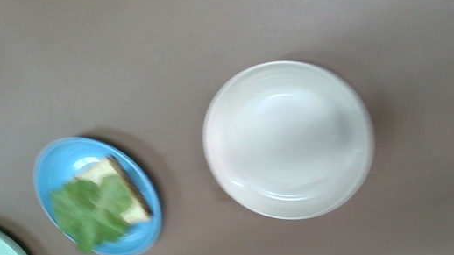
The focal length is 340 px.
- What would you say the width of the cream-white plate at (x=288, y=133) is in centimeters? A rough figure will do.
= 20
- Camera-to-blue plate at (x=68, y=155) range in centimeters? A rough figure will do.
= 48
